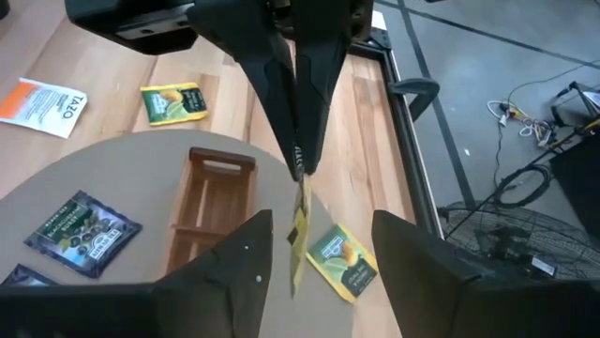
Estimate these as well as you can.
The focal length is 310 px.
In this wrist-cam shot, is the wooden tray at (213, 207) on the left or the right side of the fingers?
left

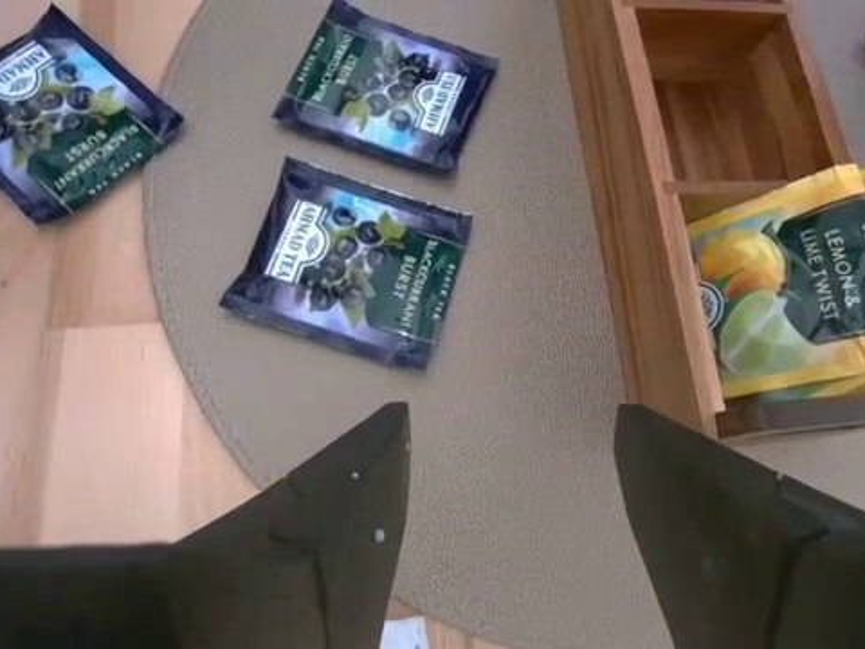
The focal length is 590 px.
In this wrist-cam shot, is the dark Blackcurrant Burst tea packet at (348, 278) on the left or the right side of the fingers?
left

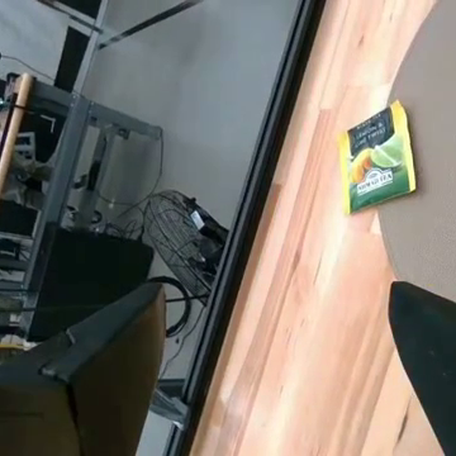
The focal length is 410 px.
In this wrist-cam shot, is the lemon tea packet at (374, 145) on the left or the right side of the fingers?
right

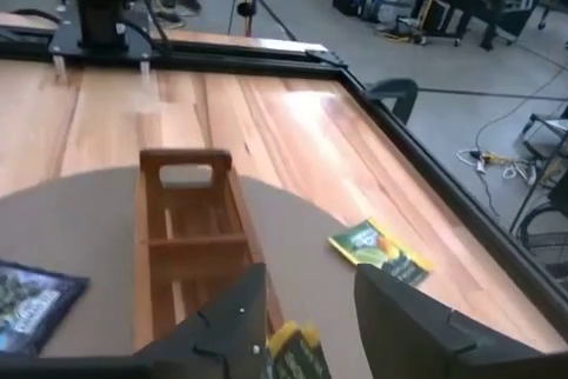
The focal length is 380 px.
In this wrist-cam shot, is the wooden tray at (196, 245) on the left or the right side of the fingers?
left

